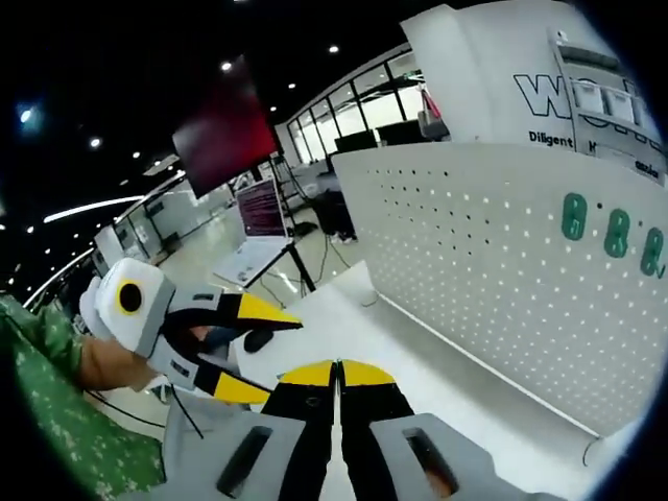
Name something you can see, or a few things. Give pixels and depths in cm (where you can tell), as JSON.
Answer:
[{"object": "pegboard", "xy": [502, 270], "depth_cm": 21.2}, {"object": "wall lettering", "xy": [554, 95]}, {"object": "green hooks", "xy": [617, 232]}]

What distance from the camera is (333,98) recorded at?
13.301 ft

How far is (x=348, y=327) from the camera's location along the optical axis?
52.7 centimetres

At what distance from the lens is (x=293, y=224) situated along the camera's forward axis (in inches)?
147.92

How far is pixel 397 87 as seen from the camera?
277.3 centimetres

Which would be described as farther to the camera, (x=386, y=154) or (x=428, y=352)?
(x=428, y=352)

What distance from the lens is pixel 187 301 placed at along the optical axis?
0.519 feet

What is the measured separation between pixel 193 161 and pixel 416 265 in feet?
3.008

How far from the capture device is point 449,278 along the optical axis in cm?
30.9

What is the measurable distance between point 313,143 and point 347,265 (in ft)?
14.409

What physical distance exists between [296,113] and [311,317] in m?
6.194

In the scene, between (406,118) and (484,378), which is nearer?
(484,378)

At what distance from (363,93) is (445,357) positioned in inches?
180.61

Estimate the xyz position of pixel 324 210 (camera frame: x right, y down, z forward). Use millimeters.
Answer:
(-167, -602, 2720)

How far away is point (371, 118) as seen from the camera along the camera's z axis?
369.2cm

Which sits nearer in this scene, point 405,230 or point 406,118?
point 405,230

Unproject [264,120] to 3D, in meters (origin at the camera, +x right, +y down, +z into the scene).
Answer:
(-0.196, -0.370, 0.486)

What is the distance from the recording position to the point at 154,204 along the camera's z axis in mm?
4328
